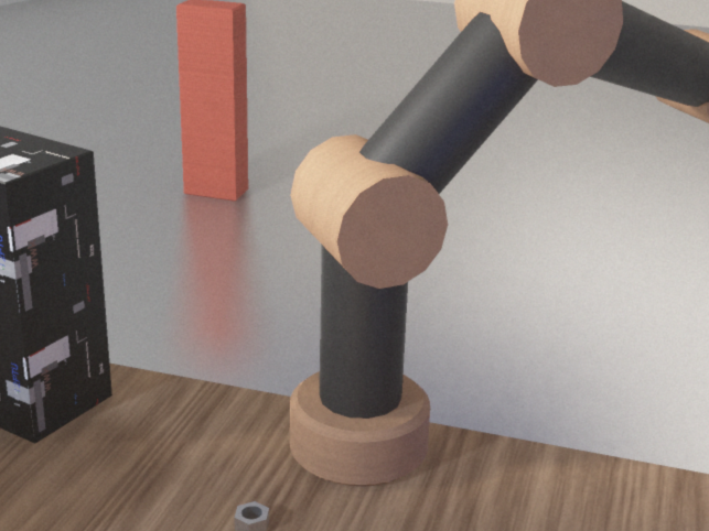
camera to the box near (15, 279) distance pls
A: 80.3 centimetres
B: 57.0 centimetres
B

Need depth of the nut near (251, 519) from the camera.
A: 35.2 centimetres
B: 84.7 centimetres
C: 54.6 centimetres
C

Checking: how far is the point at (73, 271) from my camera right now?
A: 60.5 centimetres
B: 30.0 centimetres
A

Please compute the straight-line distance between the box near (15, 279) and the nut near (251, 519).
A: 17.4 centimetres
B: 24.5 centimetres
A

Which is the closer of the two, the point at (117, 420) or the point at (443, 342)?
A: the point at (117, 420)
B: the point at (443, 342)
A

